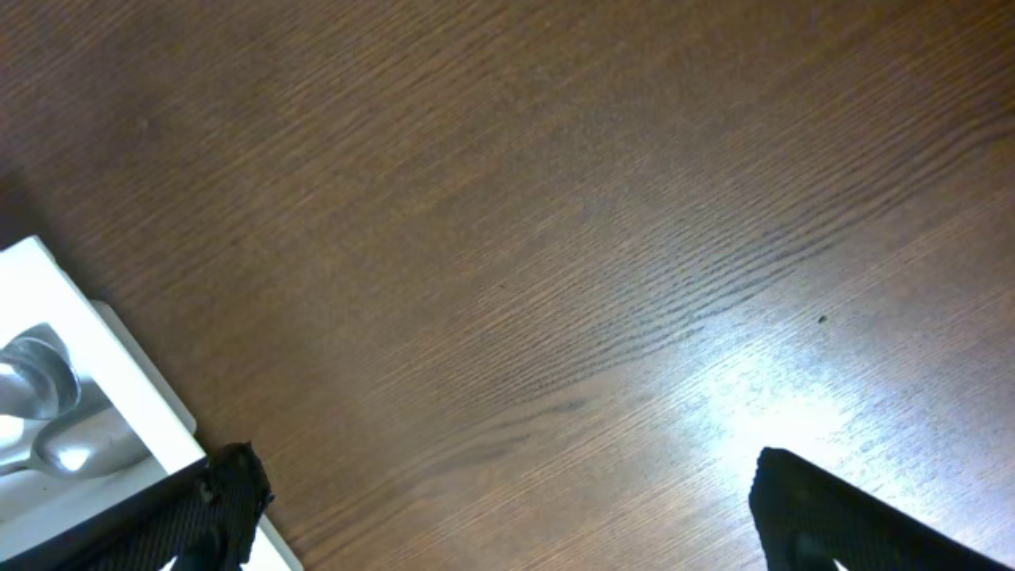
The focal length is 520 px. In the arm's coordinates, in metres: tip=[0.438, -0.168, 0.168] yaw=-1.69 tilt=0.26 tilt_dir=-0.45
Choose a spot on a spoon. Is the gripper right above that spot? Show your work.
Spoon: at (86, 444)
Where the gripper would land: (475, 291)
Error right in the image ≈ -0.191 m
Error up in the image ≈ -0.071 m
Image right, in the arm's axes = (cos(yaw), sin(yaw)) = (cos(-1.69), sin(-1.69)) = (-0.119, -0.993)
Image up, in the arm's axes = (-sin(yaw), cos(yaw)) = (0.993, -0.119)
Move = error right * image right + error up * image up = -0.191 * (-0.119, -0.993) + (-0.071) * (0.993, -0.119) = (-0.048, 0.198) m
Target = tip + move = (0.438, -0.168) + (-0.048, 0.198) = (0.390, 0.030) m
Distance to move = sqrt((-0.048)^2 + 0.198^2) = 0.204 m
Lined up (within 0.02 m)? 0.204 >= 0.02, so no
